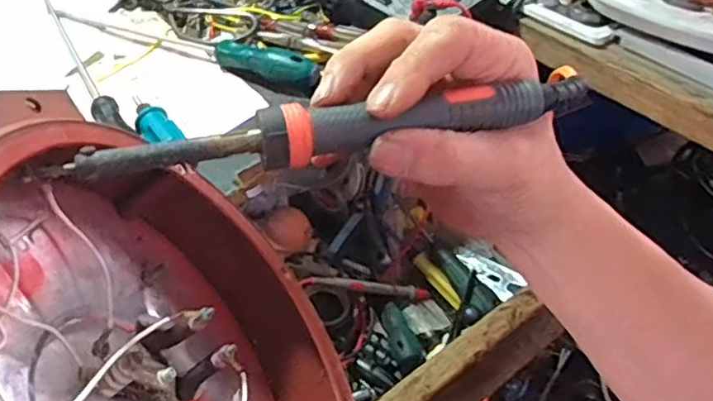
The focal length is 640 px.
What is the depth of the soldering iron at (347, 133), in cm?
25.9
